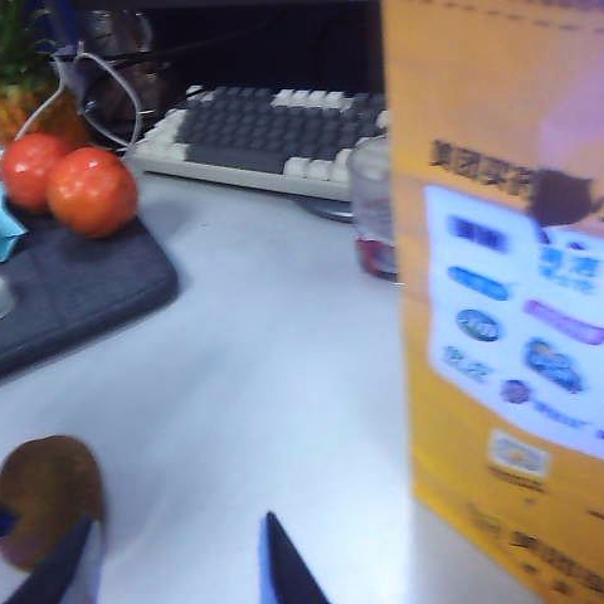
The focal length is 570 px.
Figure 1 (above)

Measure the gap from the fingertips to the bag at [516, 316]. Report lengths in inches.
5.1in
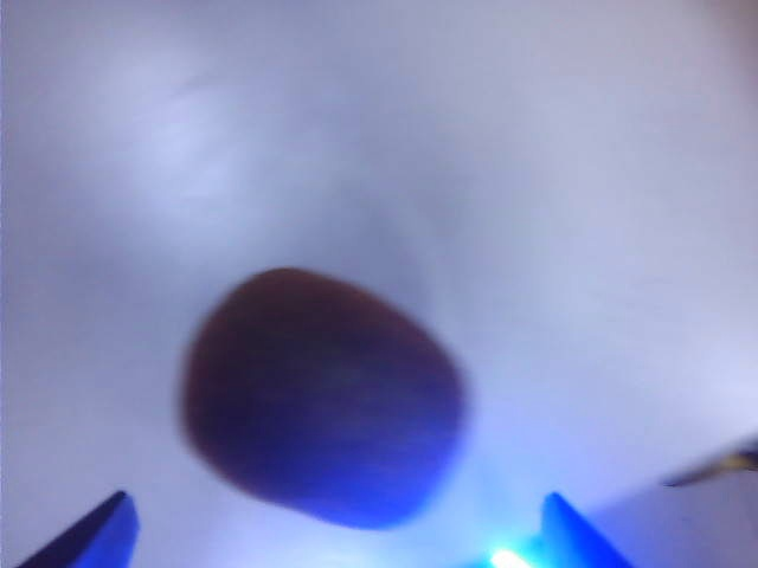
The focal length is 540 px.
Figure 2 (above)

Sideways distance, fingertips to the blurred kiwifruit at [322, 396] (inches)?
left by 0.5in
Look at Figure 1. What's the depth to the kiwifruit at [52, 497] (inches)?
11.5in
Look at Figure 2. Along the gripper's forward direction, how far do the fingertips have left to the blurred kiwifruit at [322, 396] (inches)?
2.5in
